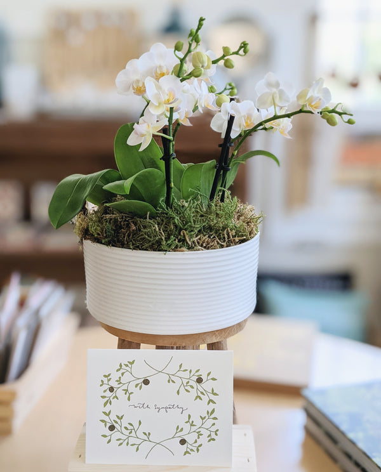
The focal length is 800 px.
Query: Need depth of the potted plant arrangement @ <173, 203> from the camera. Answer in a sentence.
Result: The camera is 32.0 inches from the potted plant arrangement @ <173, 203>.
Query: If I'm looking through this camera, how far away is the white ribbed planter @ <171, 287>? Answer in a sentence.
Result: The depth is 30.8 inches.
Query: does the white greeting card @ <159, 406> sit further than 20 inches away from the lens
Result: yes
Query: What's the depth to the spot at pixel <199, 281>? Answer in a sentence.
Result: That's 30.9 inches.
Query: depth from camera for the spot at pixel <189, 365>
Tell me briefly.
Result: Looks like 32.4 inches.
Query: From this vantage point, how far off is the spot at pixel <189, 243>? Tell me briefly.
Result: Around 31.1 inches.
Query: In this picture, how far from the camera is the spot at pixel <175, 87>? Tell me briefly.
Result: About 29.1 inches from the camera.
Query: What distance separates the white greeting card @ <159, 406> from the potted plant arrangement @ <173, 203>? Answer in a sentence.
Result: I'd say 8.3 inches.
